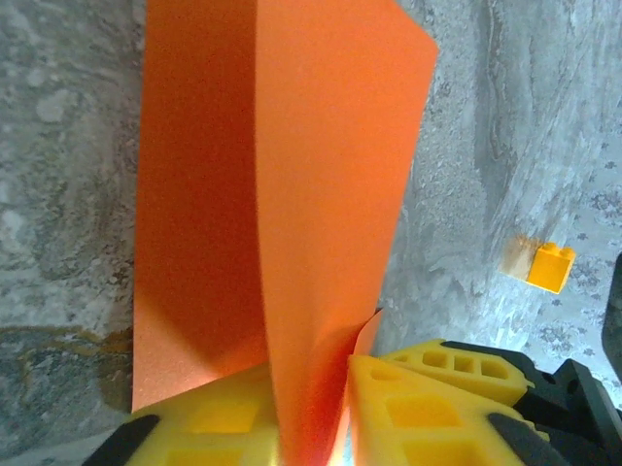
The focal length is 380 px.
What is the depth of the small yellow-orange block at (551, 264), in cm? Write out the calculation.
Real size ≈ 4.5 cm
Edges: (543, 287), (558, 246)
Apparent size = √((558 - 543)² + (287 - 246)²) = 44 px
Distance from the camera = focal length × real size / apparent size = 380 × 4.5 / 44 = 38.9 cm
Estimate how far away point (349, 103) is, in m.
0.096
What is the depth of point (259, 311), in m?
0.092
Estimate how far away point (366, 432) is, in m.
0.060
